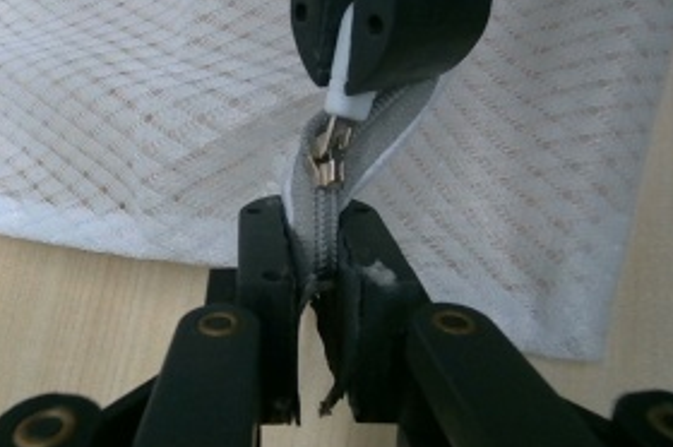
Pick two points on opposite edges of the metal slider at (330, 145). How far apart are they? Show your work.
True size ≈ 1.2 cm
Endpoints: (322, 187), (336, 116)
Size in the image = √((336 - 322)² + (187 - 116)²) = 72 px
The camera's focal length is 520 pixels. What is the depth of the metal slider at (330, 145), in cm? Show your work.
Depth = focal length · true size / size in the image = 520 · 1.2 / 72 = 8.7 cm
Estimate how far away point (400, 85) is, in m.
0.09
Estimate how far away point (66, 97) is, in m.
0.16
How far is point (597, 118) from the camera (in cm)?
12.2
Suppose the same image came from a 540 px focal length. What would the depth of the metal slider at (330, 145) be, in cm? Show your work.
Depth = focal length · true size / size in the image = 540 · 1.2 / 72 = 9.0 cm
